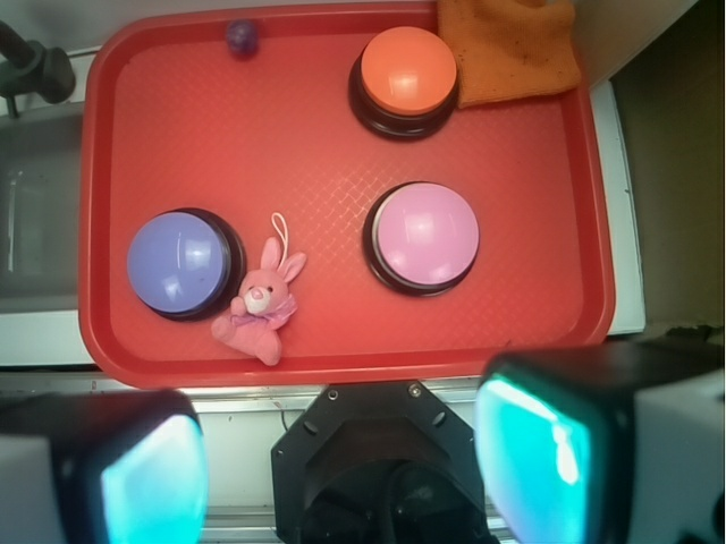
100 mm — is the surface at <366, 244> closer than that to the camera?
no

150 mm — is the surface at <331, 155> closer than that to the camera?
no

600 mm — is the surface at <306, 278> closer than that to the camera?
yes

